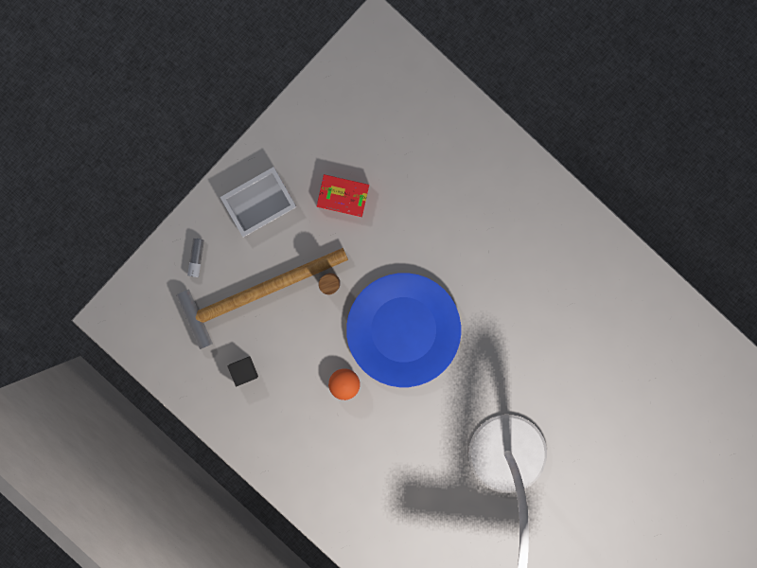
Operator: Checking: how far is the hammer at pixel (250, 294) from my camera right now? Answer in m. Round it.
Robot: about 2.8 m
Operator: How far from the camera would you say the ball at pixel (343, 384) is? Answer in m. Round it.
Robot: about 2.7 m
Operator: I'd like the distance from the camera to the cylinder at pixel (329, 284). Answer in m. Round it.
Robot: about 2.7 m
